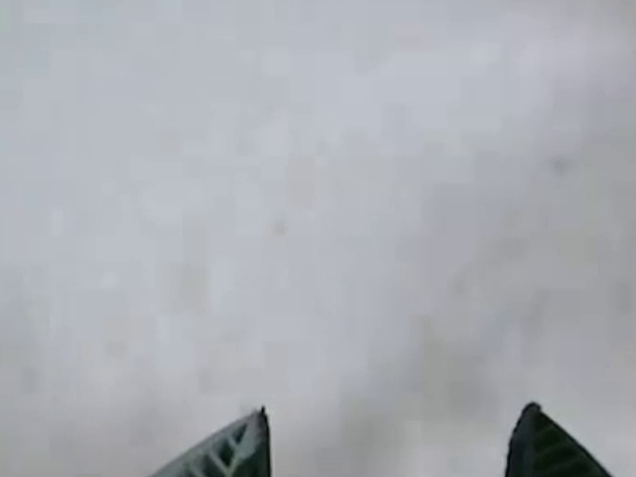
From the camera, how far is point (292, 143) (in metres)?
0.231

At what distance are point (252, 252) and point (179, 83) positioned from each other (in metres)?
0.072

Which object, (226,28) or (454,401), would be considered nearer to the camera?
(454,401)

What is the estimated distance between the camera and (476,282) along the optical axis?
200 mm

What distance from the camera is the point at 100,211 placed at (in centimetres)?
23.5

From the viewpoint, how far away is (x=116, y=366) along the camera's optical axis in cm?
20.9

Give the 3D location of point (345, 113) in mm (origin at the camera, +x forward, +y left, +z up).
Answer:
(233, -8, 38)

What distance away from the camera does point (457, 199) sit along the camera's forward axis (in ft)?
0.697

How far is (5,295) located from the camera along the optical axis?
0.227 metres

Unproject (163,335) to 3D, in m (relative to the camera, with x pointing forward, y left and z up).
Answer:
(0.211, 0.044, -0.027)

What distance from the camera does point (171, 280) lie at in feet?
0.715

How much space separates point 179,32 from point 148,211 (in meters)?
0.072

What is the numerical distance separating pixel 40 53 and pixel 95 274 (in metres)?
0.099

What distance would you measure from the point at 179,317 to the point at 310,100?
0.080 metres

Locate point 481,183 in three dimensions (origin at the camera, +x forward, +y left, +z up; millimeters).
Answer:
(214, -46, 16)

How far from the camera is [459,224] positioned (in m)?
0.208

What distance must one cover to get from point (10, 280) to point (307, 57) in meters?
0.117

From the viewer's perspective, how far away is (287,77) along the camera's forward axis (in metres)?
0.244
